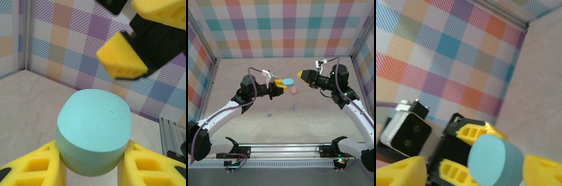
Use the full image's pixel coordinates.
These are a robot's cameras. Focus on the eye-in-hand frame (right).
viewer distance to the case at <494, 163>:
13.6 cm
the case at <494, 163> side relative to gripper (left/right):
right
